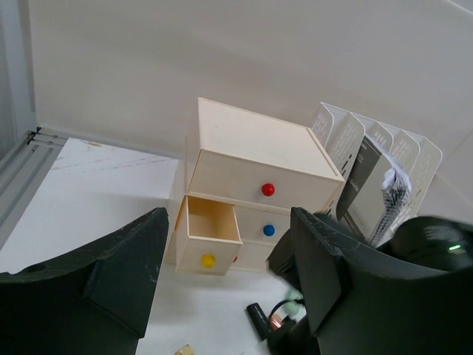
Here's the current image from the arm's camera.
[INFO] the yellow knob left/right of gripper: Left.
[INFO] the yellow knob approach depth from the gripper tips: 3.2 inches.
